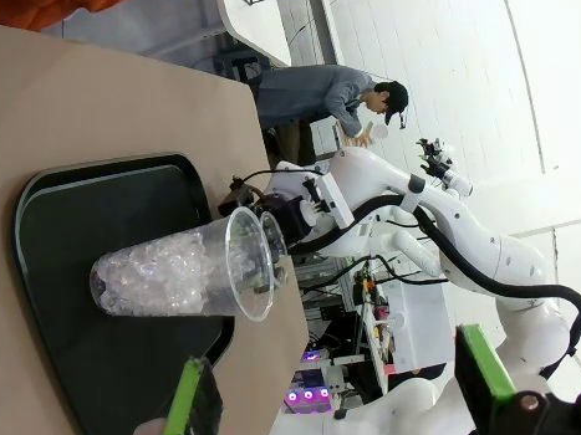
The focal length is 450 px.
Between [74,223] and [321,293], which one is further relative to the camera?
[321,293]

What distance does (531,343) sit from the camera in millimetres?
684

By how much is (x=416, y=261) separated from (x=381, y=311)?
0.436 metres

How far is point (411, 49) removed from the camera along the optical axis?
12.242 feet

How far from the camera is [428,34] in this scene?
3657mm

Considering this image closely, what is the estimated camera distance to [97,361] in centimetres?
36.1

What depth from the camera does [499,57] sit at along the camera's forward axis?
3.505 metres

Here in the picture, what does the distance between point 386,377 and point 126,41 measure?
2494 millimetres

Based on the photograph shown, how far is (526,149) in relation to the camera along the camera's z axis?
360.6 cm

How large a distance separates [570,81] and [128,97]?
406.5cm

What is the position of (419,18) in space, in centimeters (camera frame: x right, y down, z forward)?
(112.9, -181.0, 364.3)

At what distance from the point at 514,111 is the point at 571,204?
3.378 feet

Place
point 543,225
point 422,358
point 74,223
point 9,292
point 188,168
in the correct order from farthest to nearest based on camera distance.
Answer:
point 543,225 > point 422,358 > point 188,168 > point 74,223 > point 9,292

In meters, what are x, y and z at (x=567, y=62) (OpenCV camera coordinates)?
(2.449, -1.424, 3.310)

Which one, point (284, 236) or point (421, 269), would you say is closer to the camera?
point (284, 236)

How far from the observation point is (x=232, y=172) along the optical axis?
0.753m

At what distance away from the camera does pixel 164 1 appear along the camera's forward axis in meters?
2.462

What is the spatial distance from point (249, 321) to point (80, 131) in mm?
425

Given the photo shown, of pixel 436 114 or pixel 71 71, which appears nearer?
pixel 71 71

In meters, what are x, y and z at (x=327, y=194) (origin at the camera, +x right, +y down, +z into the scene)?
(0.053, -0.033, 0.637)

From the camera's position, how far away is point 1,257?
28.4 cm

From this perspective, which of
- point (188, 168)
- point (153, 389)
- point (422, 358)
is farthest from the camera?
point (422, 358)

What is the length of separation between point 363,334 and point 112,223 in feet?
8.333
